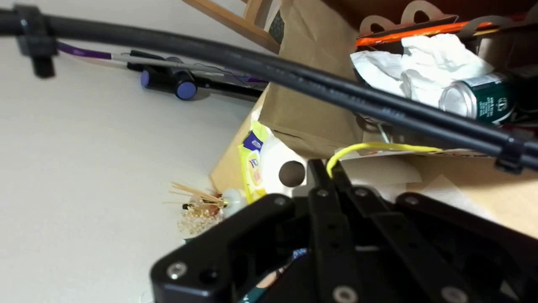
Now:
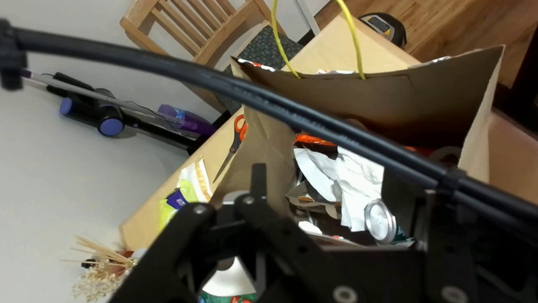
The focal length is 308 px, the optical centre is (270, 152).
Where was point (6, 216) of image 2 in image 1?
[118, 174]
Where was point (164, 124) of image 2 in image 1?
[233, 80]
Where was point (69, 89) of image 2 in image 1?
[144, 63]
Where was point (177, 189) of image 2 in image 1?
[251, 132]
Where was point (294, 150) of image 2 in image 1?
[351, 55]
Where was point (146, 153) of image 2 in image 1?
[222, 110]
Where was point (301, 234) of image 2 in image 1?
on the gripper
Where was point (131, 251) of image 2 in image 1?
[220, 194]
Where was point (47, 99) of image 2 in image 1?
[129, 76]
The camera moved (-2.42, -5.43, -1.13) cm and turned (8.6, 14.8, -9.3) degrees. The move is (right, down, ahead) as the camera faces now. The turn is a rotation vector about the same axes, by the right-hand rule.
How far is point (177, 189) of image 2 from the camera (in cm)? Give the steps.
Same point in image 1: (251, 132)
Lens distortion: small
With the camera's turn undone = (251, 132) rotated by (-8.6, -14.8, 9.3) degrees = (168, 169)
Parallax in y = 169 - 189 = -20 px
Pixels from centre = 169 - 152 = 17 px
Depth = (focal length * move down - pixels from centre * move ahead) / parallax = (308 * (-5.43) - 17 * (-1.13)) / (-20) = (-1672.44 - (-19.21)) / (-20) = -1653.23 / (-20) = 82.7 cm
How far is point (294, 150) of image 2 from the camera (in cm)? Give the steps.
Same point in image 1: (351, 55)
Lens distortion: small
With the camera's turn undone = (351, 55) rotated by (-8.6, -14.8, 9.3) degrees = (278, 114)
Parallax in y = 114 - 150 = -36 px
Pixels from centre = 114 - 152 = -38 px
Depth = (focal length * move down - pixels from centre * move ahead) / parallax = (308 * (-5.43) - (-38) * (-1.13)) / (-36) = (-1672.44 - 42.94) / (-36) = -1715.38 / (-36) = 47.6 cm
